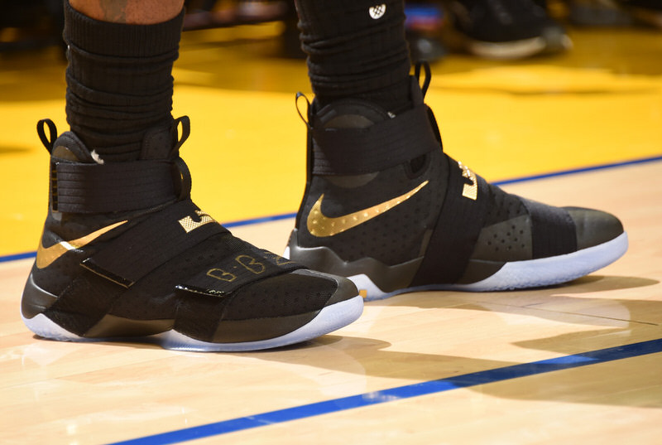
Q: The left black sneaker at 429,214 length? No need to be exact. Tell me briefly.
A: Roughly 0.3 m.
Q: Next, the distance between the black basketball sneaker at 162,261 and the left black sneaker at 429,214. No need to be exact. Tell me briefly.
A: Best guess: 0.3 m.
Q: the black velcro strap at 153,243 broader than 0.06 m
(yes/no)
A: No
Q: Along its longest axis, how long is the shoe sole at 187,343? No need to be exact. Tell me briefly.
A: Estimated 0.3 m.
